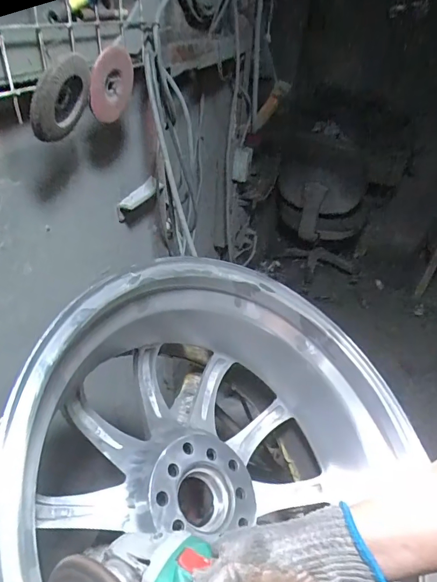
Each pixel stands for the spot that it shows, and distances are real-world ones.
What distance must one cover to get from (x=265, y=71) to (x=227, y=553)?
1327 millimetres

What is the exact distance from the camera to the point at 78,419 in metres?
0.478

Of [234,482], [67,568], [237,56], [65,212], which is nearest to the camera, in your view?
[67,568]

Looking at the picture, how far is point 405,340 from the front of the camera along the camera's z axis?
5.993ft

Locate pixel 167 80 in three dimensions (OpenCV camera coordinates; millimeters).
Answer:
(-82, -336, 648)

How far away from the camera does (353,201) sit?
1.755 metres

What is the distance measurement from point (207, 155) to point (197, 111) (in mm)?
154

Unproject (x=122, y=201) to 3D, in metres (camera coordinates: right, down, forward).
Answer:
(-0.166, -0.156, 0.707)

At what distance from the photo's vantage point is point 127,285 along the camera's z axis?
0.422 meters

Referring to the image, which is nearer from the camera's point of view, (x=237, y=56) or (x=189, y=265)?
(x=189, y=265)

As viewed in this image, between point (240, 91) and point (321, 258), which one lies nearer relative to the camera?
point (240, 91)

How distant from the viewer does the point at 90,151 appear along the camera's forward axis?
1.982 ft

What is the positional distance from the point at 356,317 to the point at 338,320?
8.0cm

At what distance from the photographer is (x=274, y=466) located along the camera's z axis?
34.54 inches

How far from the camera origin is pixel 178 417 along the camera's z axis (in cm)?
61.4

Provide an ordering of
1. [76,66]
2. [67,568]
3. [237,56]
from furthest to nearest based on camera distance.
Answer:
[237,56] > [76,66] > [67,568]

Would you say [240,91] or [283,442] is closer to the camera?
[283,442]

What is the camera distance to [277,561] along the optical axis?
33.2 centimetres

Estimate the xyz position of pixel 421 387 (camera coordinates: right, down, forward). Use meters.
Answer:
(0.772, 0.365, 1.545)

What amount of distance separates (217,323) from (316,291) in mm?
1486

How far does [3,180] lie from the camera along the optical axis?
0.487 metres

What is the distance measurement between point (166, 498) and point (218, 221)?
0.986 metres

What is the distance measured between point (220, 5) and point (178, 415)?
1077 mm
